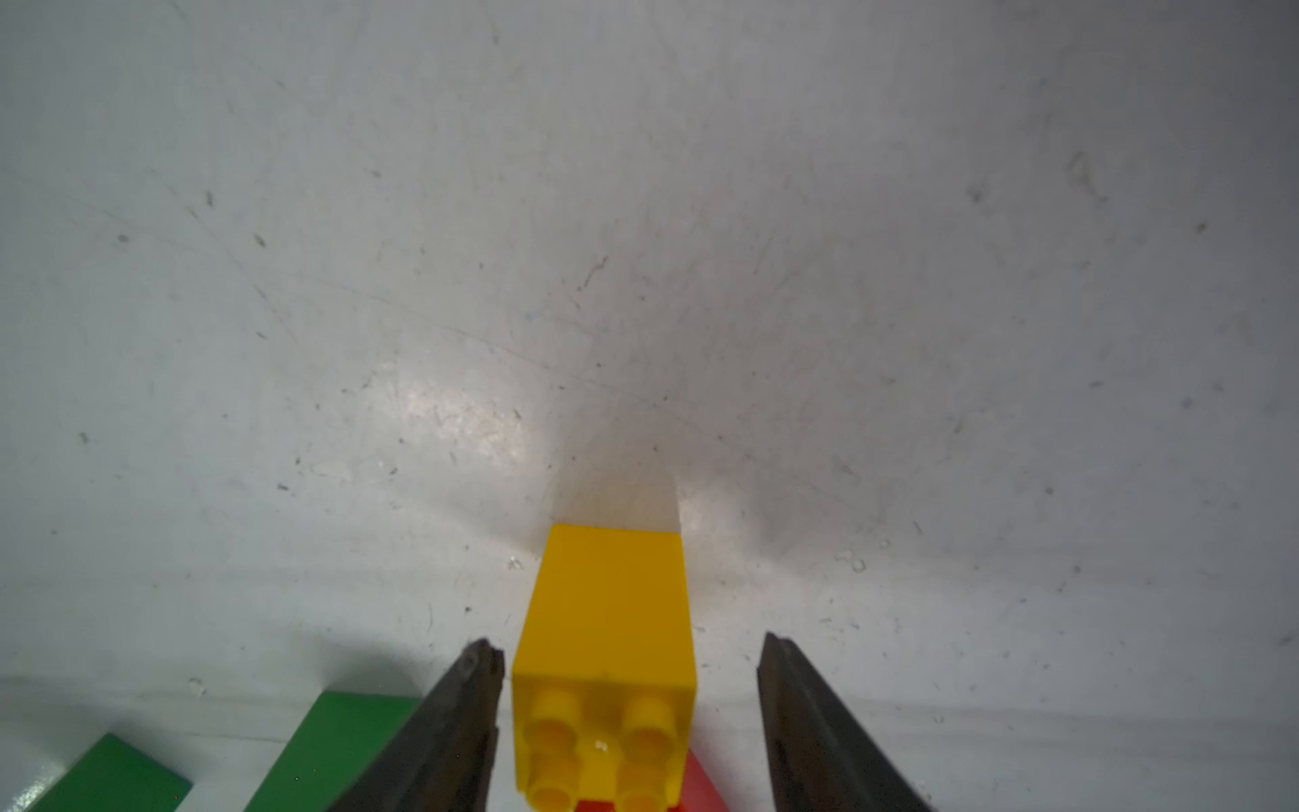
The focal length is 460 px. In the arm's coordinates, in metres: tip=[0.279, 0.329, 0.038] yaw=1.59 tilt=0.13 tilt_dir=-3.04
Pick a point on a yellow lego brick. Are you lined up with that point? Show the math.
Yellow lego brick: at (609, 633)
Going straight down, the gripper lands at: (635, 666)
Error right in the image ≈ -0.005 m
Error up in the image ≈ 0.012 m
Image right, in the arm's axes = (cos(yaw), sin(yaw)) = (cos(1.59), sin(1.59)) = (-0.019, 1.000)
Image up, in the arm's axes = (-sin(yaw), cos(yaw)) = (-1.000, -0.019)
Move = error right × image right + error up × image up = -0.005 × (-0.019, 1.000) + 0.012 × (-1.000, -0.019) = (-0.012, -0.005) m
Target = tip + move = (0.279, 0.329) + (-0.012, -0.005) = (0.267, 0.324) m
Distance to move = √((-0.012)² + (-0.005)²) = 0.013 m
Lined up (within 0.02 m)? 0.013 < 0.02, so yes
